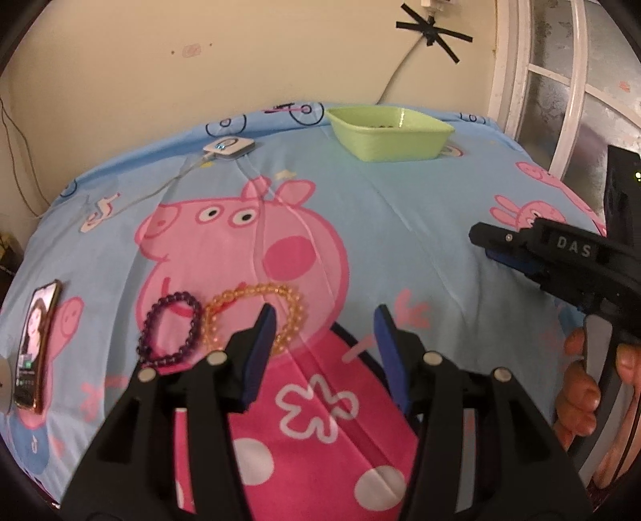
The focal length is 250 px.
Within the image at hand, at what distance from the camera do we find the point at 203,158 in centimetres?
36.1

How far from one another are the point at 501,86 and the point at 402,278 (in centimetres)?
72.8

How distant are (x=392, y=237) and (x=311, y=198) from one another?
9.6cm

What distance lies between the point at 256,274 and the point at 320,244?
5.8cm

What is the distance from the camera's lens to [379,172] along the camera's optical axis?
0.973 feet

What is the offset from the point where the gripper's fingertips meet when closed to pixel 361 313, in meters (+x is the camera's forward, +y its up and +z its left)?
(0.028, -0.004, -0.025)

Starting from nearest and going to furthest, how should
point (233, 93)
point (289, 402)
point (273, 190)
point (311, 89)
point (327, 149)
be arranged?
point (289, 402), point (273, 190), point (327, 149), point (233, 93), point (311, 89)

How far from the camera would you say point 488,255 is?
0.612 ft

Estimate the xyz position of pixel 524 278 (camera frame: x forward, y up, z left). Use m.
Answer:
(0.169, -0.022, -0.181)

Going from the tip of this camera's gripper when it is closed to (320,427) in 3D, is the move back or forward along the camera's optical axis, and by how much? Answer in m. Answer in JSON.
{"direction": "back", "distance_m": 0.022}

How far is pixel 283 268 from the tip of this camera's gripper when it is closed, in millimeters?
69

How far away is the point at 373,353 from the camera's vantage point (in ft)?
0.454

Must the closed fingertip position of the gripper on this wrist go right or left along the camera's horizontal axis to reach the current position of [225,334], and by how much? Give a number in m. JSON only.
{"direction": "left", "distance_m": 0.064}

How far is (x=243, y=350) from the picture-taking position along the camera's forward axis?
0.270 feet

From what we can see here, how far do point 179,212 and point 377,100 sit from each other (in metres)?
0.472

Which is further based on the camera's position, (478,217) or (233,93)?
(233,93)

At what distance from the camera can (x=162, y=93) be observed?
335 millimetres

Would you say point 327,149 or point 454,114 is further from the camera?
point 454,114

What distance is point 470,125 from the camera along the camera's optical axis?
0.476 m

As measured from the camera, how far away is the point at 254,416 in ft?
0.369

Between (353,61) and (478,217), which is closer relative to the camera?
(478,217)

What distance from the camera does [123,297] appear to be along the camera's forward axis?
16.4 cm

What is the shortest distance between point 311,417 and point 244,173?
0.966 feet

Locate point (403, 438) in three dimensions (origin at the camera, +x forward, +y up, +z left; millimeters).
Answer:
(100, -98, -43)

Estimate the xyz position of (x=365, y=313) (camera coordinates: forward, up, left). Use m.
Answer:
(0.158, -0.039, -0.027)

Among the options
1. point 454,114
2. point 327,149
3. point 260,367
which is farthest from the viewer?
point 454,114

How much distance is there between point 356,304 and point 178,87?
50.6cm
